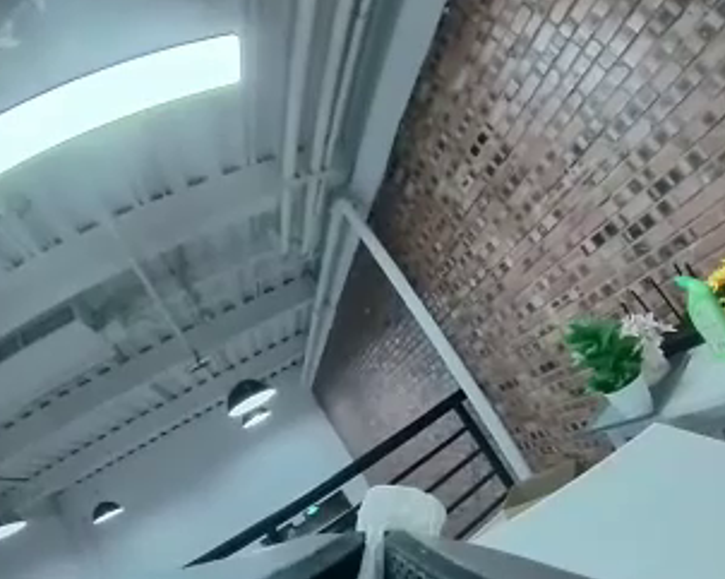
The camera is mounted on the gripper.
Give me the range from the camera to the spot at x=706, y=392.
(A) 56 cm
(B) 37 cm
(A)
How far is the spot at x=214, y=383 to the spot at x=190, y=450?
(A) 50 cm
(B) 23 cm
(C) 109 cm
(C)
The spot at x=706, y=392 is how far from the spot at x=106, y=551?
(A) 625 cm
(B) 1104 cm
(A)
